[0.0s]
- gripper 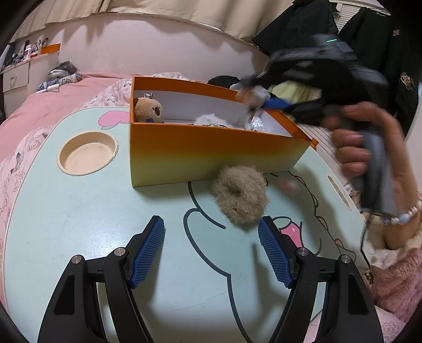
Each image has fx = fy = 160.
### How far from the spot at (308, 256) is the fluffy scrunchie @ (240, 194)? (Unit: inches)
3.3

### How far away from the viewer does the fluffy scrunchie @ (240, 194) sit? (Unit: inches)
5.6

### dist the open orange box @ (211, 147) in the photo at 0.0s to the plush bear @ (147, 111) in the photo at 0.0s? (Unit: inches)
3.3

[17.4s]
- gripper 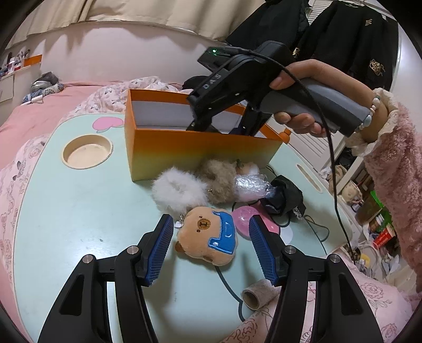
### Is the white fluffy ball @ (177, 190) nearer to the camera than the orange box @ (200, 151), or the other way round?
white fluffy ball

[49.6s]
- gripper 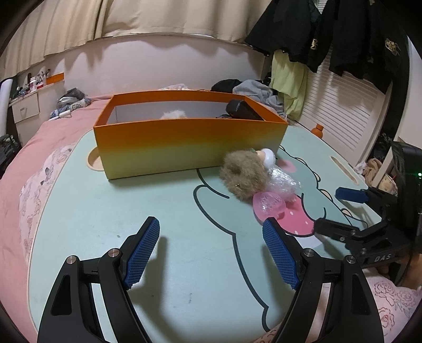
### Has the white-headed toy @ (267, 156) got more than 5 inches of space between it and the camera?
Yep

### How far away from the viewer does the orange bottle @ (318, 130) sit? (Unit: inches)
26.9

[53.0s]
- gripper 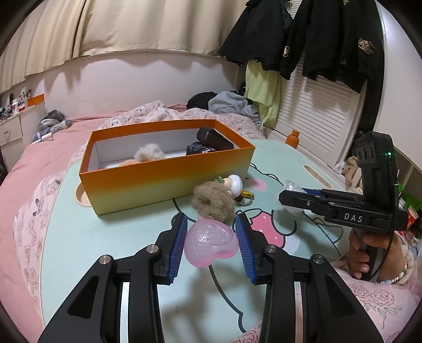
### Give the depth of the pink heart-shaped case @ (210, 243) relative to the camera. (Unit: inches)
4.4

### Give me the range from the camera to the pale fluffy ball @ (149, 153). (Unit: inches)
9.3

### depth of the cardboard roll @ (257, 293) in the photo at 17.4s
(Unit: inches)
4.1

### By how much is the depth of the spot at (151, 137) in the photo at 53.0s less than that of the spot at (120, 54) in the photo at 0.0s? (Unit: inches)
22.9

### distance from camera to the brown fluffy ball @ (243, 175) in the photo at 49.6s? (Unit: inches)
6.4

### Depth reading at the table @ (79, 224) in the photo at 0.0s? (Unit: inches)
3.6

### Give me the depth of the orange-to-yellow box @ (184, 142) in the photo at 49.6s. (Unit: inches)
6.6

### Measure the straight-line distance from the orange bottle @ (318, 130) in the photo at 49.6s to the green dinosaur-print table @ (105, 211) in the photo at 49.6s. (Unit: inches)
35.7

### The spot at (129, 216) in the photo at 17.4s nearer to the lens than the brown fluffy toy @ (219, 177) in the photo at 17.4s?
Yep

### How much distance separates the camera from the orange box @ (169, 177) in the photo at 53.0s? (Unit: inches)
7.6

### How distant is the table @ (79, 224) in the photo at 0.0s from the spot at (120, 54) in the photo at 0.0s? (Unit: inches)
54.6

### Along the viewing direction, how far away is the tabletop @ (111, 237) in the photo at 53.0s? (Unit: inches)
6.1

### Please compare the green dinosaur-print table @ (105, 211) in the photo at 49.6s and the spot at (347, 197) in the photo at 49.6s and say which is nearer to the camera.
green dinosaur-print table @ (105, 211) in the photo at 49.6s

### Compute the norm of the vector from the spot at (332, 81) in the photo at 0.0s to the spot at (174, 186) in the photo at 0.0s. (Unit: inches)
7.7

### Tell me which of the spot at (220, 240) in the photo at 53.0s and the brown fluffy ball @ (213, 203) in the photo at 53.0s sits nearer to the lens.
spot at (220, 240) in the photo at 53.0s

